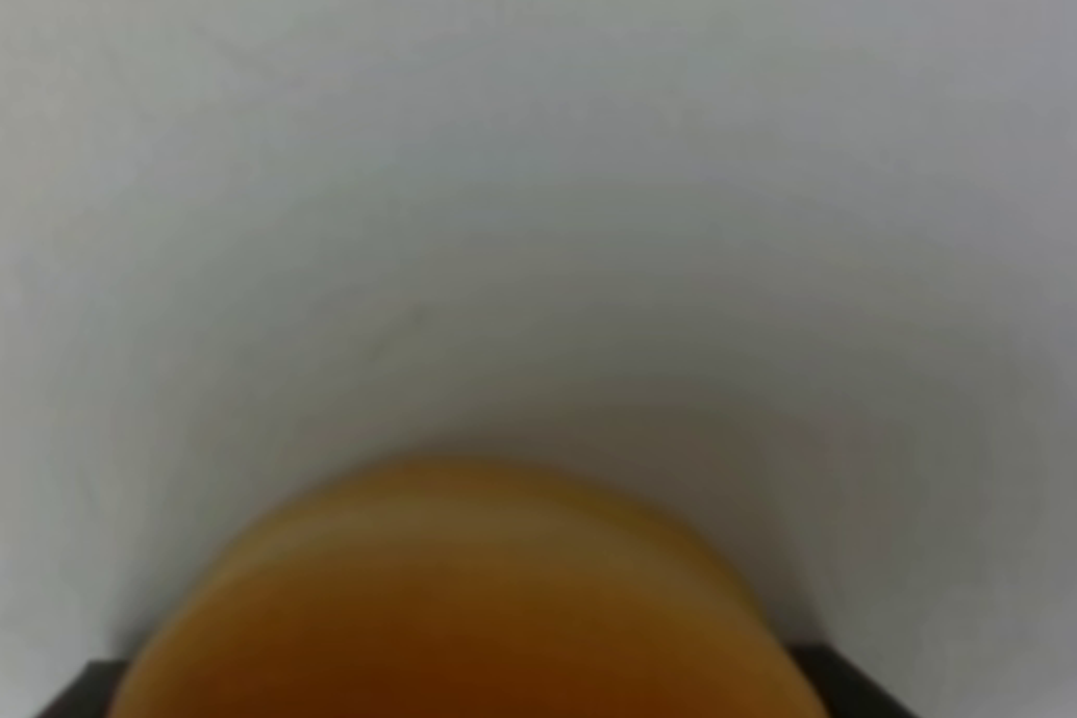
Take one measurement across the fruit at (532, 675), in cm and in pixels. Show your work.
Actual size ≈ 5.4 cm
Edges: (126, 675), (803, 675)
Size in pixels = 803 - 126 = 677 px
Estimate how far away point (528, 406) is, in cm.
11.5
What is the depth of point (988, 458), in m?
0.116
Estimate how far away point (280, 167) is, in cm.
10.6
